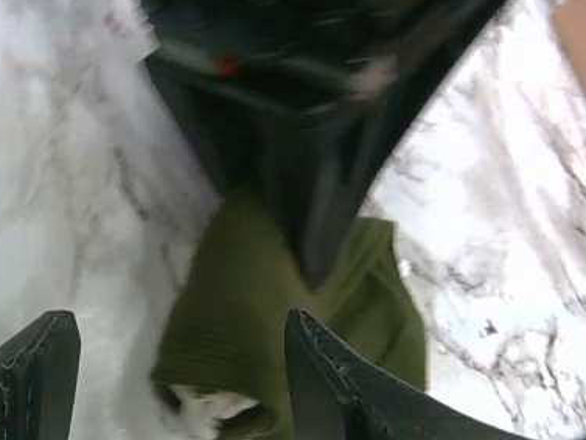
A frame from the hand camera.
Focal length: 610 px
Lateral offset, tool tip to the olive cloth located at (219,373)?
right by 1.0 cm
